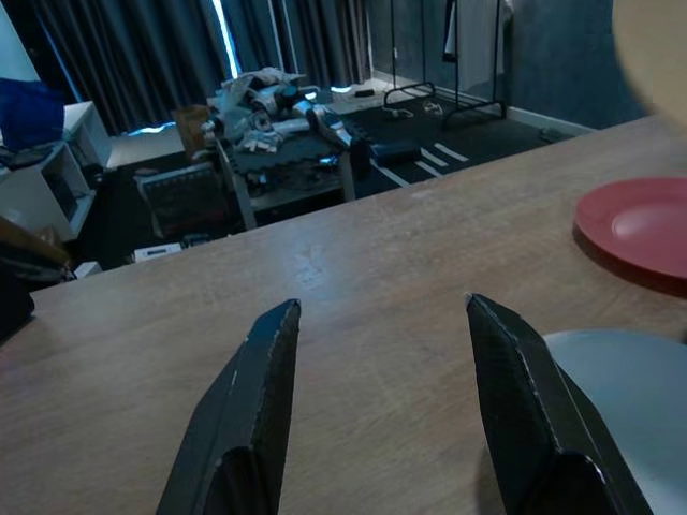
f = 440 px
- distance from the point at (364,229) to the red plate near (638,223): 10.3 inches.
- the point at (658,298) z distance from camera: 12.9 inches.
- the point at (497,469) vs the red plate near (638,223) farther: The red plate near (638,223).
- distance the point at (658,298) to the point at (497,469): 12.5 inches.
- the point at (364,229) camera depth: 18.7 inches.
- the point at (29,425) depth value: 12.2 inches.
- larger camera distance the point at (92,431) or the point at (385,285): The point at (385,285).
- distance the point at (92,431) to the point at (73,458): 0.7 inches.
